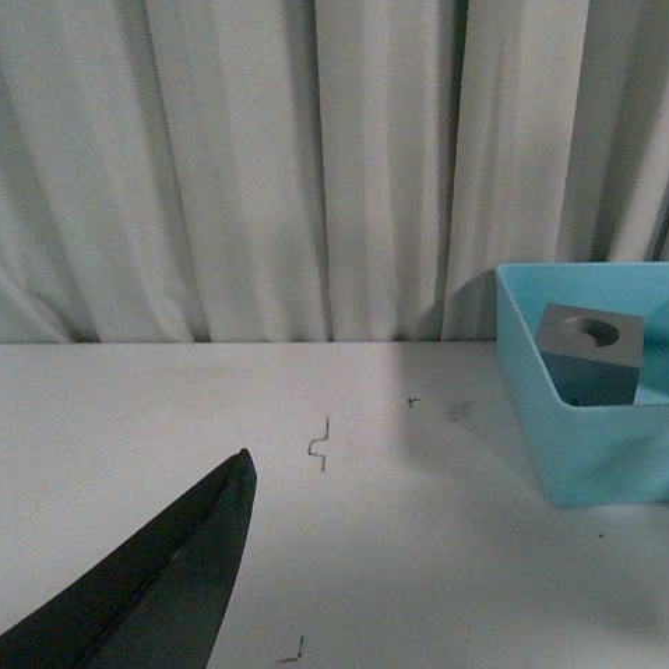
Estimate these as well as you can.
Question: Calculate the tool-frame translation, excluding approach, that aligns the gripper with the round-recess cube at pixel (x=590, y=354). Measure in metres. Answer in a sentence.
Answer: The sideways and vertical offset from the gripper's axis to the round-recess cube at pixel (x=590, y=354) is 0.131 m right and 0.168 m down.

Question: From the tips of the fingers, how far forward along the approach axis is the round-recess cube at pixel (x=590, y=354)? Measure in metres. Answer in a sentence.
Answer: I'd say 0.313 m.

